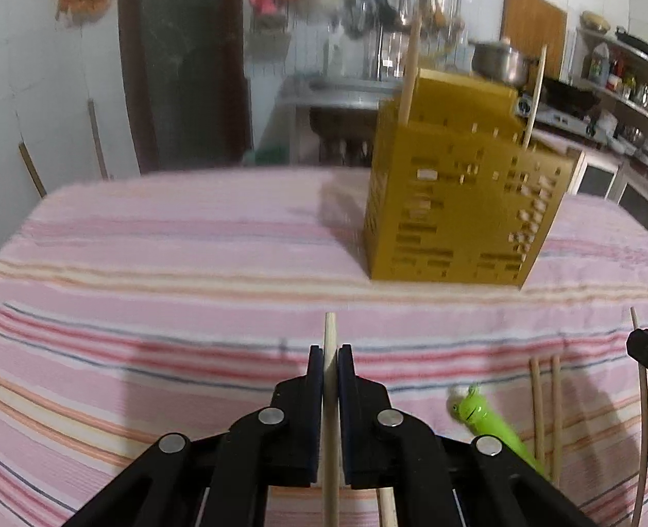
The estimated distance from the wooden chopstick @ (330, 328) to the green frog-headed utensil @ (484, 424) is 0.114 metres.
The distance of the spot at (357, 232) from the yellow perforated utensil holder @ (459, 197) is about 0.118 metres.
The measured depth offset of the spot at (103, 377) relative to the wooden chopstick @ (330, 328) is 0.040 metres.
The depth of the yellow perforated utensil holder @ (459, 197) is 0.207 metres.
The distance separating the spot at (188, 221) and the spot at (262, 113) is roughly 1.283 metres.
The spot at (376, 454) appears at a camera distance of 0.064 metres.
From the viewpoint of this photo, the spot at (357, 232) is 0.305 metres away.
